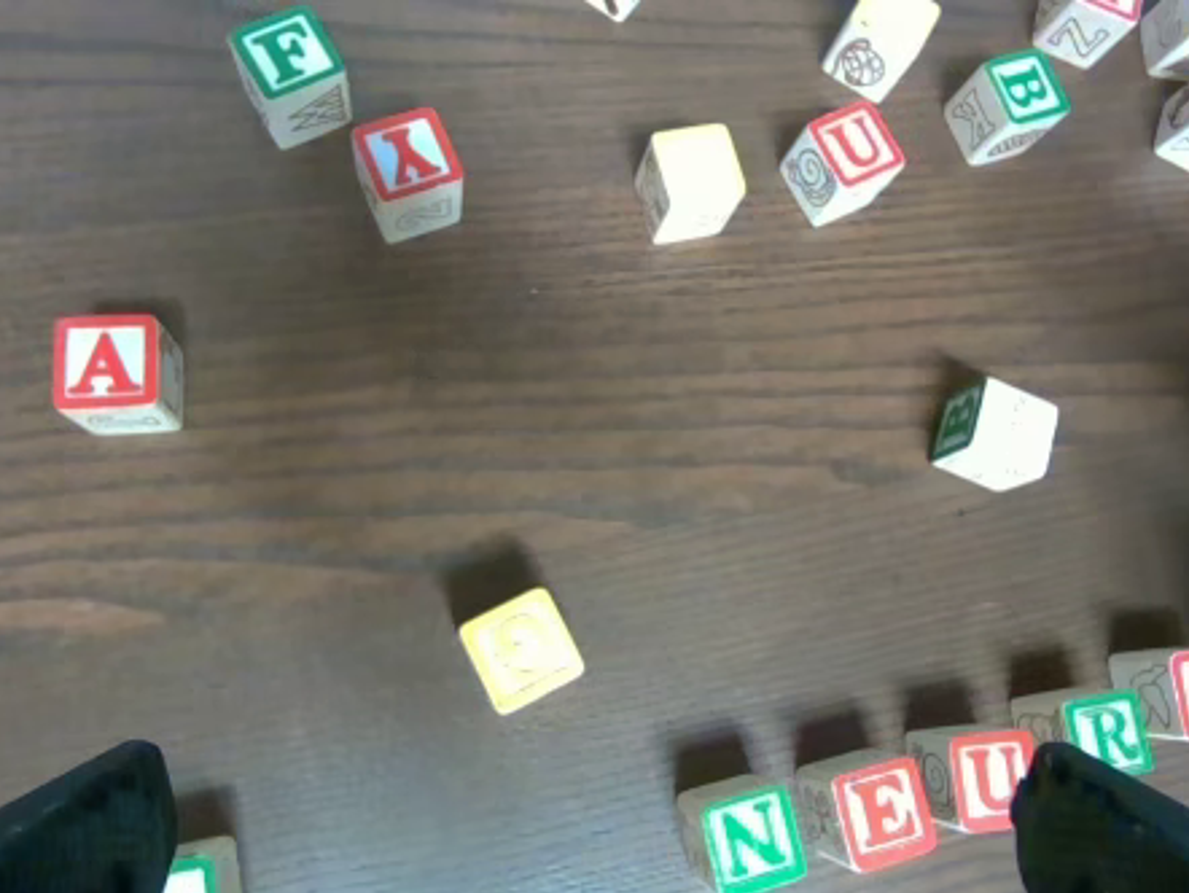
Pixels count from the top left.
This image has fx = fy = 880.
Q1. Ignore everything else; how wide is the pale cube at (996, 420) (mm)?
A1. 38mm

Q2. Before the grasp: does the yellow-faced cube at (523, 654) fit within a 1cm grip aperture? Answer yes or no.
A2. no

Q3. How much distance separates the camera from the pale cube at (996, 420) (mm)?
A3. 314mm

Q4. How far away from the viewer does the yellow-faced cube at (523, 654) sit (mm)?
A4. 270mm

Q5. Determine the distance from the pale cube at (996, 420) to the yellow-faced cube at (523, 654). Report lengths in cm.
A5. 18.9cm

